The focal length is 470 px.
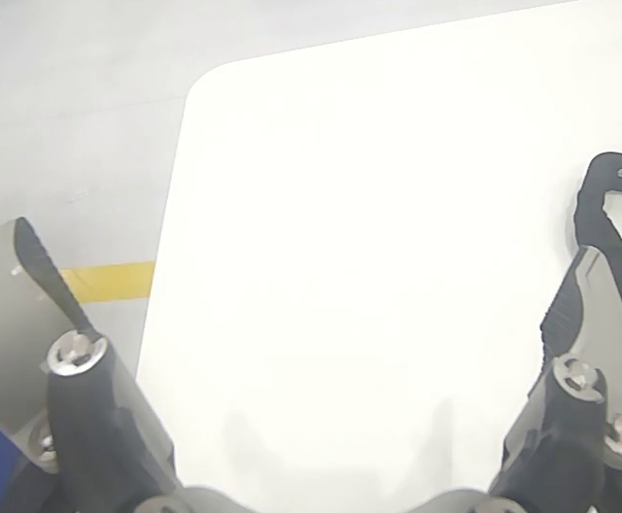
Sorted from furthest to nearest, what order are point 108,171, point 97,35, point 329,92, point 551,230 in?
point 97,35, point 108,171, point 329,92, point 551,230

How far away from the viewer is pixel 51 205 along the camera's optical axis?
1386 mm

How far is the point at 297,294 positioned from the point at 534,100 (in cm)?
27.1

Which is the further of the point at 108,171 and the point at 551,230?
the point at 108,171

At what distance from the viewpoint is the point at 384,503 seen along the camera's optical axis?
10.69 inches

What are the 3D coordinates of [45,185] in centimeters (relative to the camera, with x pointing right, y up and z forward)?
(-81.5, 21.9, 143.6)

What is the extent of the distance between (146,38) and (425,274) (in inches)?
70.10

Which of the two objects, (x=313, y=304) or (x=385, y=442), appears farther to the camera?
(x=313, y=304)

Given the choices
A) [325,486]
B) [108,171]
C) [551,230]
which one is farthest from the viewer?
[108,171]

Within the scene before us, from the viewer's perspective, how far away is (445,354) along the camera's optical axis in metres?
0.307

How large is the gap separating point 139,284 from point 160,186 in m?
0.304

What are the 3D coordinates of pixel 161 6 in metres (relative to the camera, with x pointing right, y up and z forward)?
(-0.611, 1.020, 1.850)

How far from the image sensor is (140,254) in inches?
47.90

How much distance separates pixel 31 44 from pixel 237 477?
2.222m

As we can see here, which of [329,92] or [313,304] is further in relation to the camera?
[329,92]

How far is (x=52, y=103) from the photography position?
1.643 meters

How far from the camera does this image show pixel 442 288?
33.0 centimetres

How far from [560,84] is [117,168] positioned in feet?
4.241

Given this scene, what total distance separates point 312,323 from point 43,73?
191.2cm

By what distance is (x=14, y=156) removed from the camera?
1545 mm

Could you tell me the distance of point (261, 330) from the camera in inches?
13.71

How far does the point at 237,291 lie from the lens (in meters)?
0.371

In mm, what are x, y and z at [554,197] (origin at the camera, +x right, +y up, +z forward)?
(187, 45, 345)
